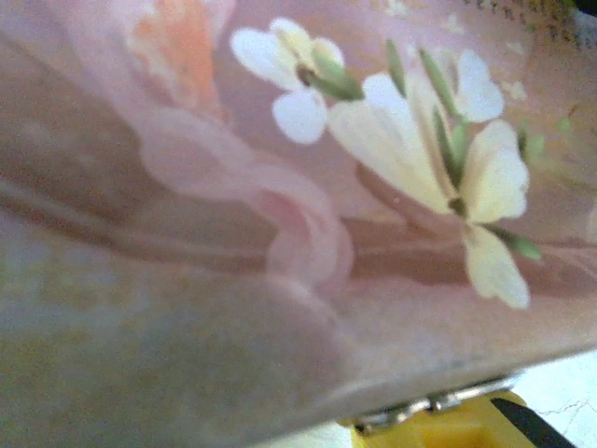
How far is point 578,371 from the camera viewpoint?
0.546 feet

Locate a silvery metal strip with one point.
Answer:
(438,404)

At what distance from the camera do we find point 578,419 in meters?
0.16

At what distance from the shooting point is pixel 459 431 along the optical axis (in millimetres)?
58

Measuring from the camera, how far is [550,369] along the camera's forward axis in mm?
159

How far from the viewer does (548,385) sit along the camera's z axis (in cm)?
15.6

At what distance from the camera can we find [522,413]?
5.9 centimetres
